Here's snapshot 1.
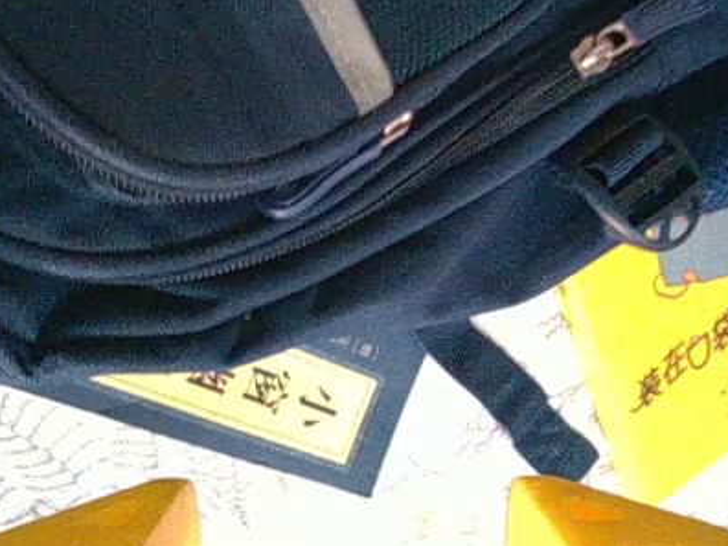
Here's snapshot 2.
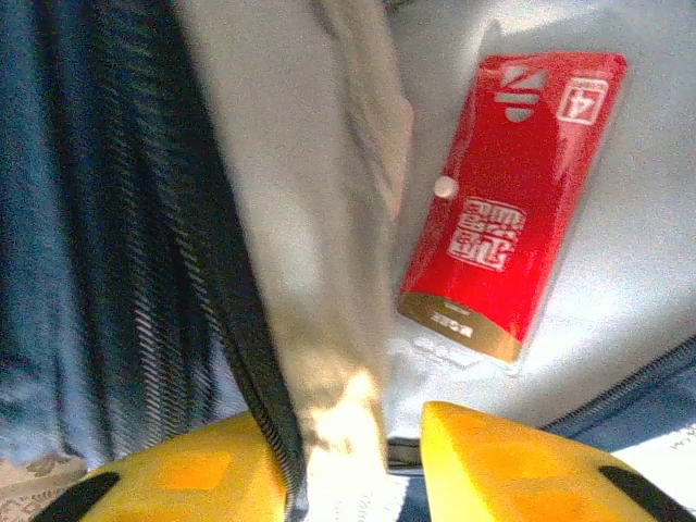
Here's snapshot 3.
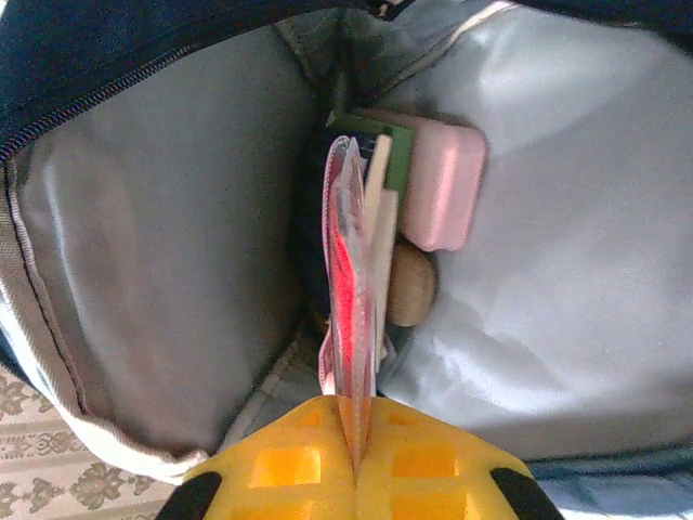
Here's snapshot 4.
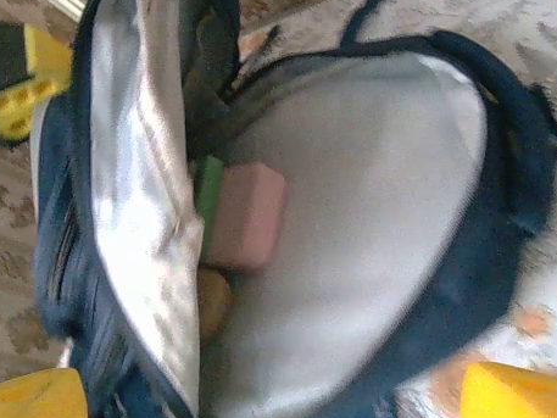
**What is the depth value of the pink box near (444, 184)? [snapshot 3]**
Roughly 24.6cm.

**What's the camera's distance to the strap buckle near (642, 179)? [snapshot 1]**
It's about 19.3cm away.

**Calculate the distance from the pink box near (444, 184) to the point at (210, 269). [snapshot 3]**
~14.7cm

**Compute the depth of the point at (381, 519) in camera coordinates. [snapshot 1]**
The camera is 27.8cm from the point at (381, 519).

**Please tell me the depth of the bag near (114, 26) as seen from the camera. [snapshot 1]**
It's 12.7cm away.

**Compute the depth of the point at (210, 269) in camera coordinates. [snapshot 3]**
I'd estimate 25.2cm.

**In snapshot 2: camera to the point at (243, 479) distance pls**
The depth is 6.2cm.

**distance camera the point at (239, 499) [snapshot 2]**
5.7cm.

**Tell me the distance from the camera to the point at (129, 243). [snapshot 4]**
Roughly 19.6cm from the viewpoint.

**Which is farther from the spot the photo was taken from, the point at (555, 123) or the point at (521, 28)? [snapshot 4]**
That's the point at (521, 28).

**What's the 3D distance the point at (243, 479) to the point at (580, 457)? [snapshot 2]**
5.2cm or so.

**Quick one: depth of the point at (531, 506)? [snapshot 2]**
The depth is 5.7cm.

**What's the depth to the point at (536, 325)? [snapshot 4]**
Approximately 27.0cm.

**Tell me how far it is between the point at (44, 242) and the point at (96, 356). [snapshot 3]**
Just about 5.3cm.

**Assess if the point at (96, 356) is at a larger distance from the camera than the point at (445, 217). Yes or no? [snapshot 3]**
no

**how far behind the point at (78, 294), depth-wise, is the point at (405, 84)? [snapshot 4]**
Around 7.0cm, I think.

